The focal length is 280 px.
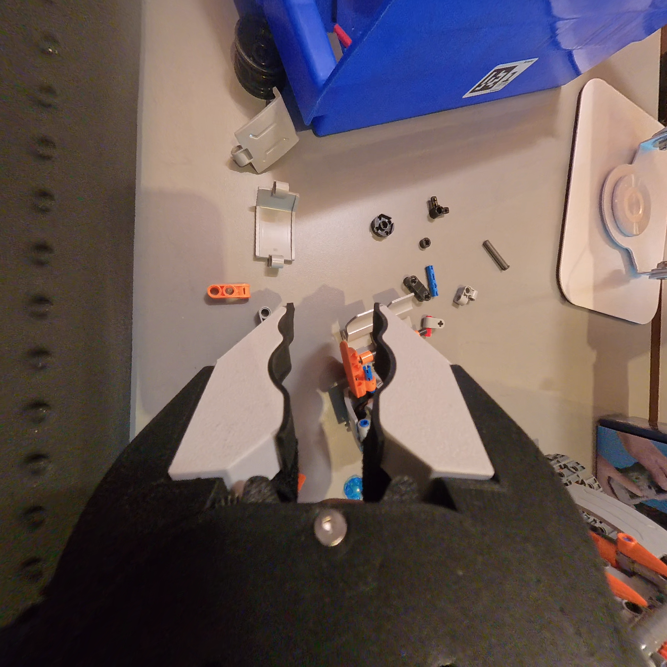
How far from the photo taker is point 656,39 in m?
0.316

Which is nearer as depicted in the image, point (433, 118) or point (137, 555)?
point (137, 555)

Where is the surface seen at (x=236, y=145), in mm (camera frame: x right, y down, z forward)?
(-58, -113, 168)

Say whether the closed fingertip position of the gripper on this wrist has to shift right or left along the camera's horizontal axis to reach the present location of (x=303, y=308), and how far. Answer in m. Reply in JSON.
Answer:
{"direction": "left", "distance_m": 0.020}

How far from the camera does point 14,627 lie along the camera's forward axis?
4.62 inches

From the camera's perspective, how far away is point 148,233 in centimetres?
15.3

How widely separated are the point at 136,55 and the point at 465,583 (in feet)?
0.774

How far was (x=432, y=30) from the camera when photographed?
0.394 ft

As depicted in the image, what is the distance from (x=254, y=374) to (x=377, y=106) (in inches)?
7.04

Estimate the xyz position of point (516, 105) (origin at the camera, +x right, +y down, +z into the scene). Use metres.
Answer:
(0.161, -0.200, 0.245)

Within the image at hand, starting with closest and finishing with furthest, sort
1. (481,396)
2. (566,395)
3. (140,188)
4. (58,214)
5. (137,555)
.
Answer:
(137,555), (481,396), (58,214), (140,188), (566,395)

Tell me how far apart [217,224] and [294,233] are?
4.5 centimetres

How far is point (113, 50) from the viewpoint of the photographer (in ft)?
0.427

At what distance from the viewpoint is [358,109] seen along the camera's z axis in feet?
0.544

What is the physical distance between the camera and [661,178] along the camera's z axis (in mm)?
315

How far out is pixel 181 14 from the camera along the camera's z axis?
157mm

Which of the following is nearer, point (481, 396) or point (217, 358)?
point (481, 396)

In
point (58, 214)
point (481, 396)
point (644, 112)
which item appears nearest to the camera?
point (481, 396)

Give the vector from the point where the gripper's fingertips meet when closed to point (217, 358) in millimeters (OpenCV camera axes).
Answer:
(-69, 30, 13)

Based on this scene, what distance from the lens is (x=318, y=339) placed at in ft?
0.614

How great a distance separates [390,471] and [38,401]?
5.91 inches

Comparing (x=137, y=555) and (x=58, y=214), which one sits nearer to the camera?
(x=137, y=555)

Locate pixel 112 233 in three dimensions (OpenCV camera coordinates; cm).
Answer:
(-10.5, -4.7, 13.3)

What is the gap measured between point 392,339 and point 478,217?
0.621ft

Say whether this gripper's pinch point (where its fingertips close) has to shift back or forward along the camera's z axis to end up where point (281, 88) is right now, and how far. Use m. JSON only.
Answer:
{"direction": "forward", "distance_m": 0.019}

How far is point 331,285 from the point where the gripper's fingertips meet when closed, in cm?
4.1

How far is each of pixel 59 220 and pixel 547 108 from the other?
0.380 m
